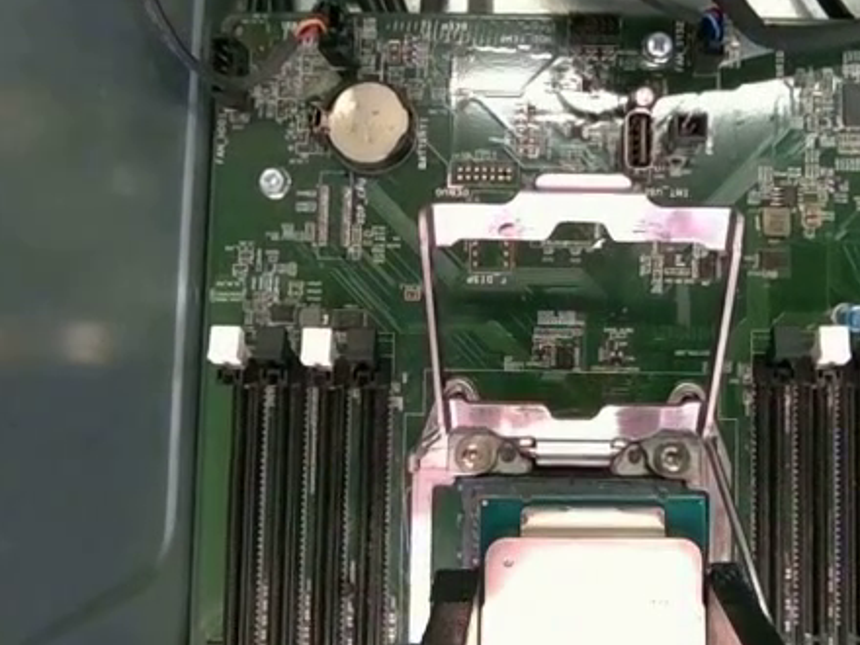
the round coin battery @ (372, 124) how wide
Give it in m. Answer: I'd say 0.022 metres.
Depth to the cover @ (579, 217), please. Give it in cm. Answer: It's 14.6 centimetres away.
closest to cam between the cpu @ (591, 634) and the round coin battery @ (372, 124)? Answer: That would be the cpu.
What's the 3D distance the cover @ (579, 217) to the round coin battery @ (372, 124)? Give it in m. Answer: I get 0.068 metres.
